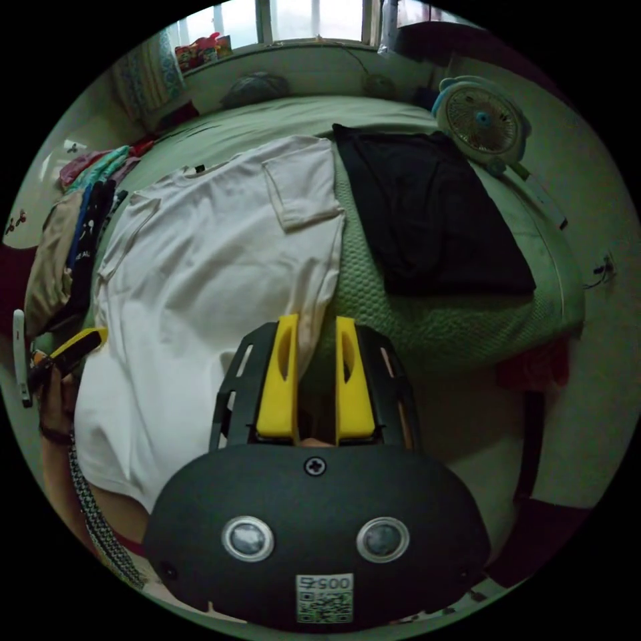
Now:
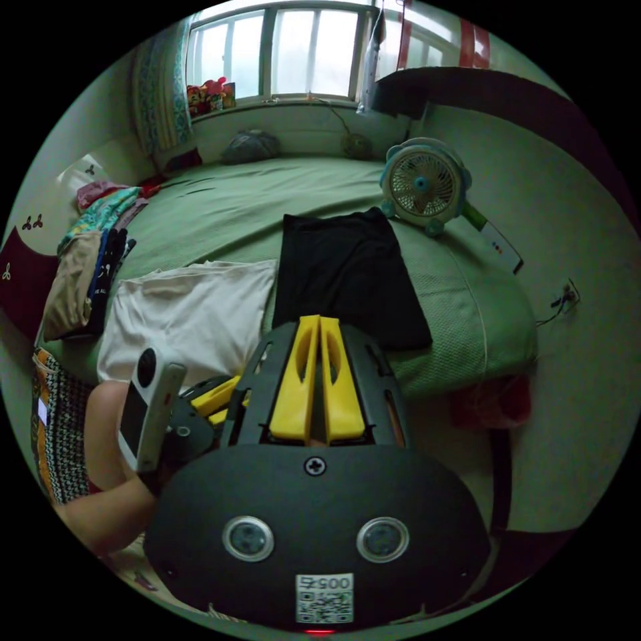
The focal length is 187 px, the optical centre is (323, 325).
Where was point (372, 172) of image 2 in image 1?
[407, 109]
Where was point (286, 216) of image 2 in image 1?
[336, 126]
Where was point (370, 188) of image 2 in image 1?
[415, 120]
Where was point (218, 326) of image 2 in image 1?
[262, 255]
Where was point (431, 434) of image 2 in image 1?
[478, 395]
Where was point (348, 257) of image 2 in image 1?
[433, 174]
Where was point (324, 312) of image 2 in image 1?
[440, 231]
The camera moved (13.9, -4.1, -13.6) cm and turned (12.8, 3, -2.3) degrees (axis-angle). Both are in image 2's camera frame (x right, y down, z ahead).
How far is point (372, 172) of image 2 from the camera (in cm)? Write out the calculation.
Match in image 1: (407, 109)
Lens distortion: too large to triangulate
Depth ~ 92.4 cm
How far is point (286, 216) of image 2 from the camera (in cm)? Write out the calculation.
Match in image 1: (336, 126)
Lens distortion: too large to triangulate
Depth ~ 49.6 cm
